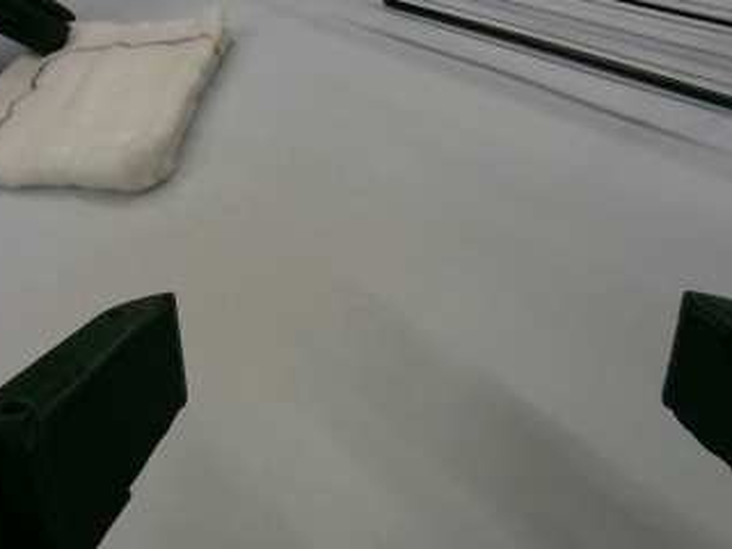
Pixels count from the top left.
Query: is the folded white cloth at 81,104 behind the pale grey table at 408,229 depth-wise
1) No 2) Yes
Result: 2) Yes
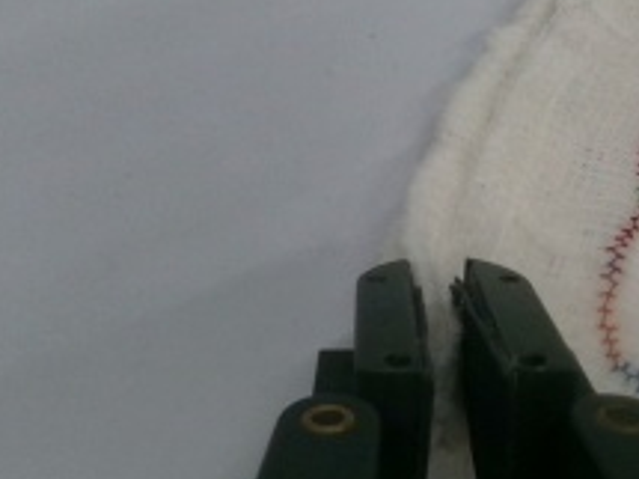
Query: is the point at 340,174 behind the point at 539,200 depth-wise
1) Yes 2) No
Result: 1) Yes
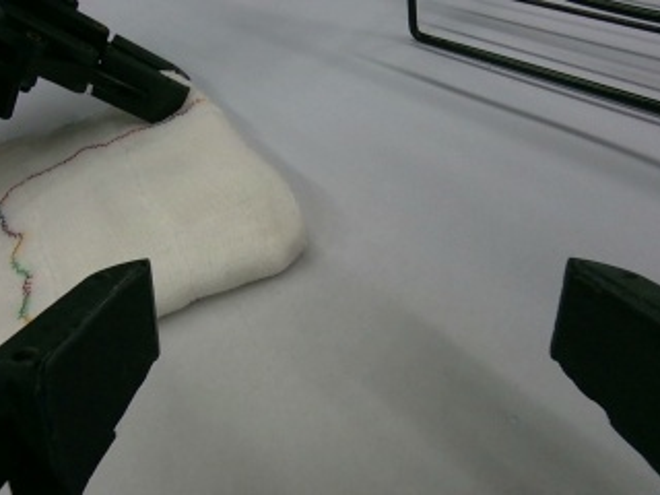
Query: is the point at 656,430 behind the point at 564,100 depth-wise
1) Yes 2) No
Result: 2) No
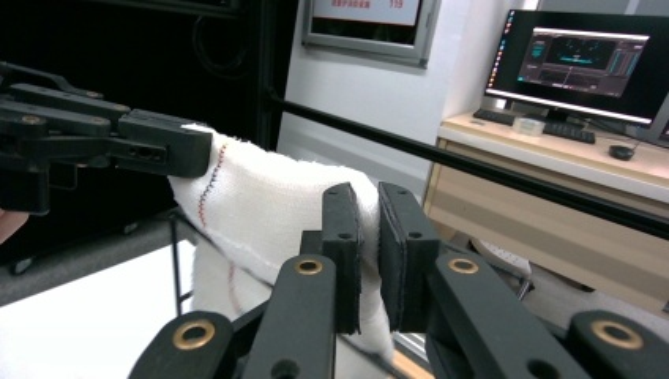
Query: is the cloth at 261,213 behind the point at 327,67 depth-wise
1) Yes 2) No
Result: 2) No
